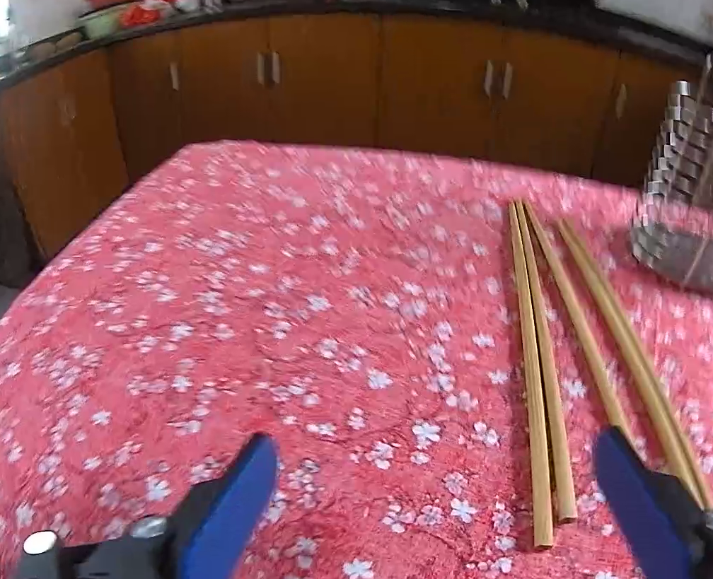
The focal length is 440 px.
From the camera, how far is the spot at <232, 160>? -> 39.3 centimetres
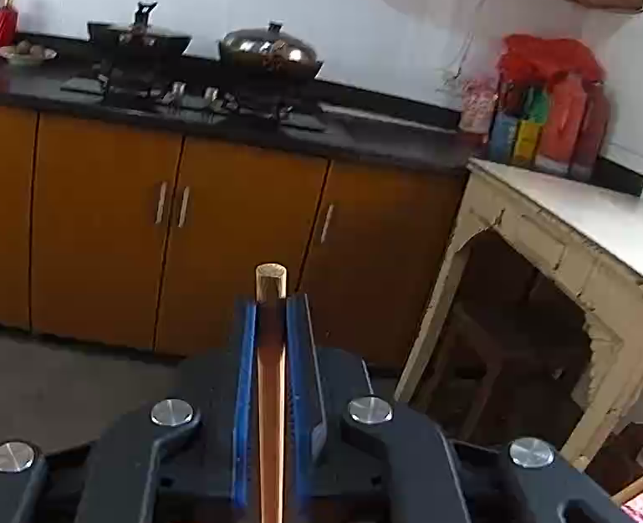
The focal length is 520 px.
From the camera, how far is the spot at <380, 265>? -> 147.2 centimetres
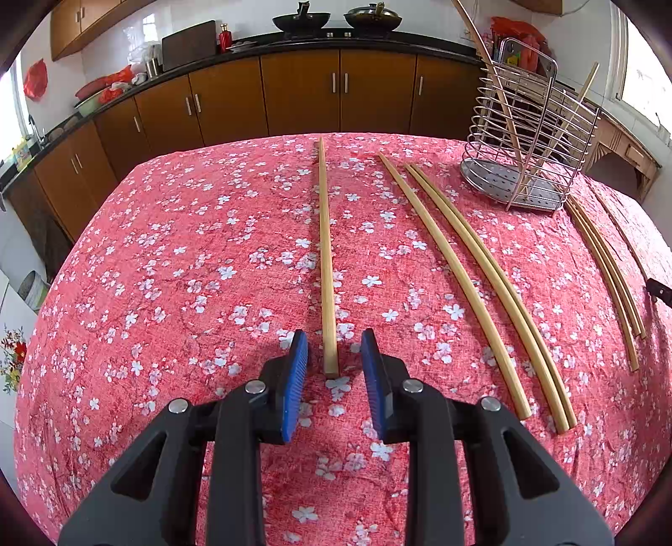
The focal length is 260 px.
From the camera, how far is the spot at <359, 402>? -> 10.8 centimetres
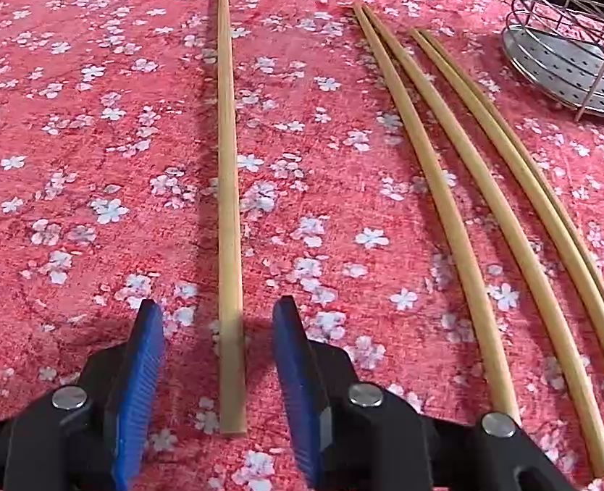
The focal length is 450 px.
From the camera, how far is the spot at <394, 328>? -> 13.5 centimetres
